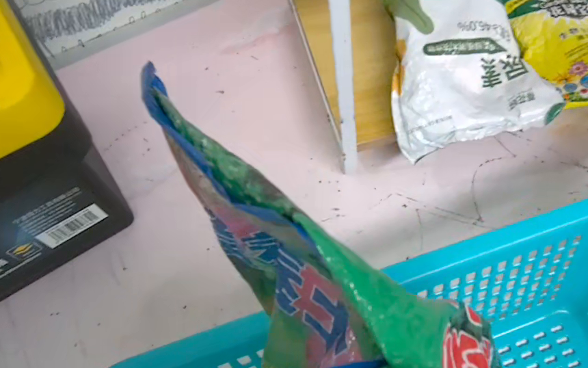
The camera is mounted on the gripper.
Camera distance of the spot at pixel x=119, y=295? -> Roughly 15.4 inches
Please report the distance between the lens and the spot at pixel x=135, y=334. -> Roughly 14.7 inches
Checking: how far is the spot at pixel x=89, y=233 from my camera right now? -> Roughly 15.5 inches
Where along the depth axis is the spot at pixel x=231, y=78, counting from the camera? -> Roughly 19.0 inches
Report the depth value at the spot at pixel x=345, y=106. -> Roughly 13.1 inches
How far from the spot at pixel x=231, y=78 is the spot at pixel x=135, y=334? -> Roughly 9.2 inches
